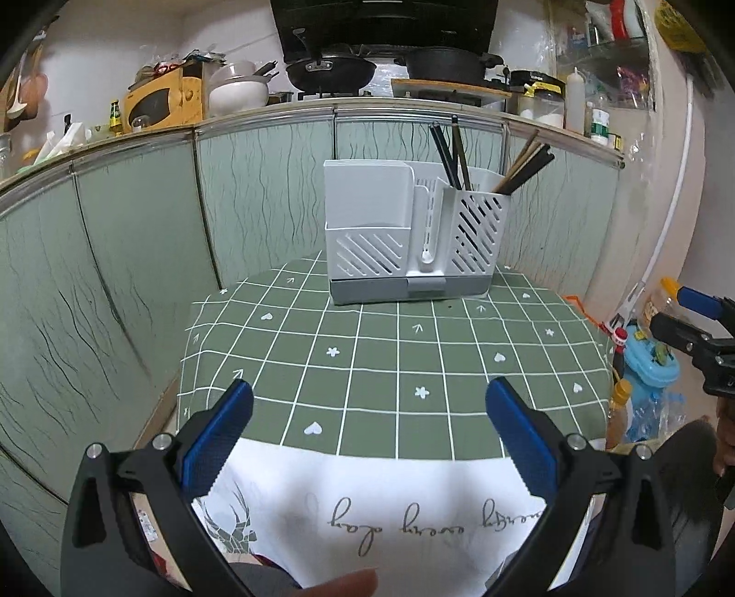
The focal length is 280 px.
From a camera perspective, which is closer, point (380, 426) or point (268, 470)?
point (268, 470)

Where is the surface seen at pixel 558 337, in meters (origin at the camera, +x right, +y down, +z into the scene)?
(0.266, 0.045, 0.325)

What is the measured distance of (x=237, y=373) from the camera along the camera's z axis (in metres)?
0.275

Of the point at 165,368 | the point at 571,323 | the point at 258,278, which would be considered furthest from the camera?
the point at 165,368

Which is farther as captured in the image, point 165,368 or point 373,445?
point 165,368

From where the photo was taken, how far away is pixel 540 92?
20.85 inches

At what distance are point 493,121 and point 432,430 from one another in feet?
2.373

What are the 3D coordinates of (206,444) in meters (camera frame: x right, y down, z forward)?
(-0.049, 0.042, 0.068)

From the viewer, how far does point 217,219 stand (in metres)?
0.790

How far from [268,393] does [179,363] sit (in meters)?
0.671

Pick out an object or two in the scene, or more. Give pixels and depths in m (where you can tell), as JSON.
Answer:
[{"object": "green checked cloth", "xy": [390, 363], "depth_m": 0.297}, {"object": "white slotted utensil rack", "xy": [409, 238], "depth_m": 0.343}, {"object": "blue container", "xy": [652, 363]}]

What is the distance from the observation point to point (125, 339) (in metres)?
0.496

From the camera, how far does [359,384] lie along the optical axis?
27.3 centimetres

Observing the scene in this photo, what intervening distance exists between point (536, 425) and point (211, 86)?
38.86 inches

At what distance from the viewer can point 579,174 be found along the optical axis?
578 mm

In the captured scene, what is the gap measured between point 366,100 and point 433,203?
48.3 cm

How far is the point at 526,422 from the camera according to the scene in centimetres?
7.5

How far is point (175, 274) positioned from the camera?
2.265ft
